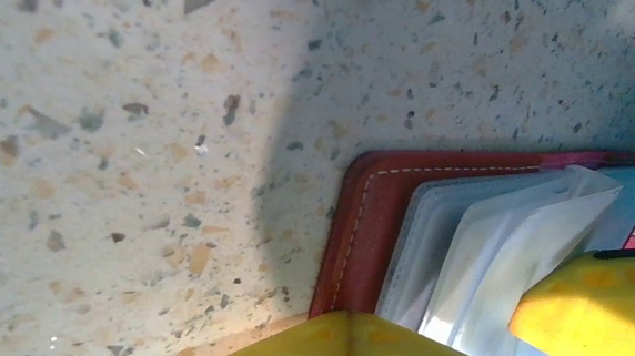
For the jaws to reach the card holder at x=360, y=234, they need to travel 0.2 cm right, 2.5 cm up and 0.2 cm forward.
